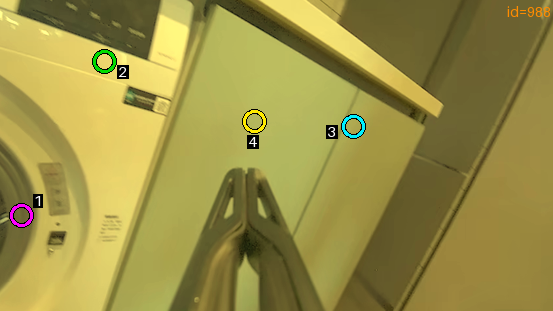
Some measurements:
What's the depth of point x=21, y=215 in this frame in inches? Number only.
15.0

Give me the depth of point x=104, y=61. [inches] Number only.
14.2

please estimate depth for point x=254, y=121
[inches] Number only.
21.7

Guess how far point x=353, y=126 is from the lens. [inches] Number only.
30.6

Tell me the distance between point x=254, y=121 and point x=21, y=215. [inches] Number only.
14.3

